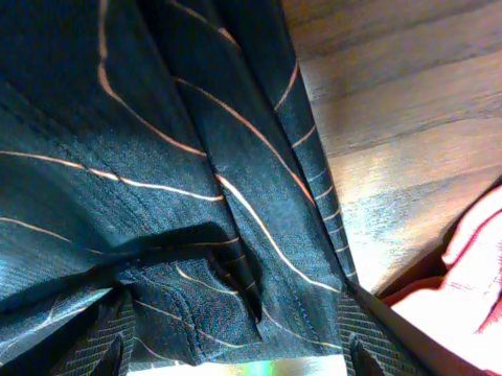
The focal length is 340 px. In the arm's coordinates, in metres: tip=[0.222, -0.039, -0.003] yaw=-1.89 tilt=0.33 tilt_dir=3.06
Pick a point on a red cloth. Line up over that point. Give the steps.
Red cloth: at (498, 320)
Spot straight below the gripper: (232, 305)
Error right in the picture ≈ 0.076 m
Error up in the picture ≈ -0.003 m
Picture right, in the arm's axes = (cos(yaw), sin(yaw)) = (cos(-1.89), sin(-1.89)) = (-0.314, -0.949)
Picture up, in the arm's axes = (-sin(yaw), cos(yaw)) = (0.949, -0.314)
Move = error right * picture right + error up * picture up = 0.076 * (-0.314, -0.949) + (-0.003) * (0.949, -0.314) = (-0.027, -0.071) m
Goal = tip + move = (0.222, -0.039) + (-0.027, -0.071) = (0.195, -0.110) m
Distance to move = sqrt((-0.027)^2 + (-0.071)^2) = 0.076 m
Lined up before moving (within 0.02 m)? 0.076 >= 0.02, so no
